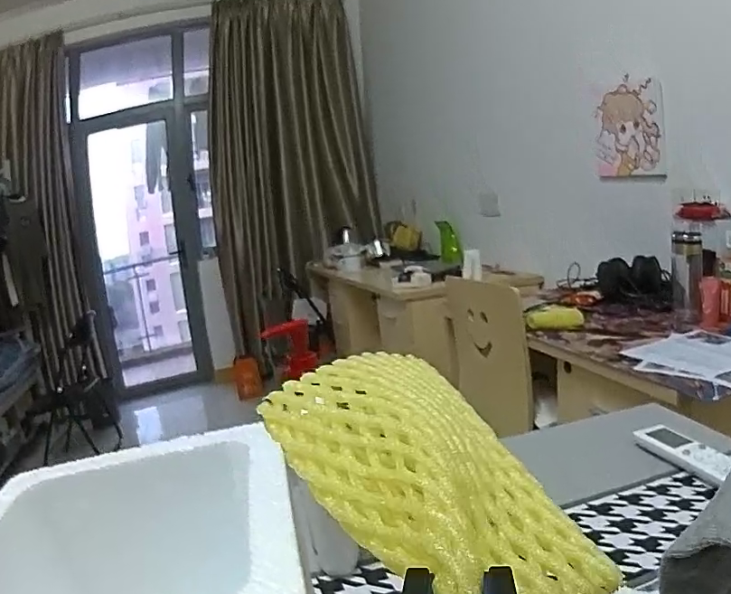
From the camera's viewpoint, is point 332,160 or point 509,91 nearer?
point 509,91

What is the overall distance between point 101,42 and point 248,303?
2.31 metres

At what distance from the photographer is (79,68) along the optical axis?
3.50 m

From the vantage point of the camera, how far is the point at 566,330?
1122 millimetres

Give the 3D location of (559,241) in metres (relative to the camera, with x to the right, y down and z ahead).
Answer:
(0.688, -0.220, 1.934)

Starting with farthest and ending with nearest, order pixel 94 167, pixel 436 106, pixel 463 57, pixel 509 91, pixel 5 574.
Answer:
1. pixel 94 167
2. pixel 436 106
3. pixel 463 57
4. pixel 509 91
5. pixel 5 574

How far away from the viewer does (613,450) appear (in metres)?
0.55

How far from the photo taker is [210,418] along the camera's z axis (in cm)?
313.4

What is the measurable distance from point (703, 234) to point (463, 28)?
172.8 centimetres

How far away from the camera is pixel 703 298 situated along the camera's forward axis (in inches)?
43.11

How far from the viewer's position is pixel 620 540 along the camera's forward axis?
388 millimetres

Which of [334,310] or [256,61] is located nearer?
[334,310]

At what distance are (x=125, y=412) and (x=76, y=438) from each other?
1.573 ft

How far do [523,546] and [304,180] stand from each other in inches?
151.96

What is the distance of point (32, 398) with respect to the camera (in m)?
3.19

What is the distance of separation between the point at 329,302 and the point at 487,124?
140.4cm

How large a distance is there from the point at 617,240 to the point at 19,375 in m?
3.21

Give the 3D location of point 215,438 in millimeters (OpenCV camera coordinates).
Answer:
(-83, 73, 288)

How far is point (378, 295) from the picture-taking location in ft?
7.40

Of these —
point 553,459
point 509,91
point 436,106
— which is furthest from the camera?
point 436,106

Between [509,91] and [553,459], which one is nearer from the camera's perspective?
[553,459]

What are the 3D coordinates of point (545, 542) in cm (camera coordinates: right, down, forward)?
(4.3, 5.9, 12.0)

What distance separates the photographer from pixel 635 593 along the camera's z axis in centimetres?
29.4
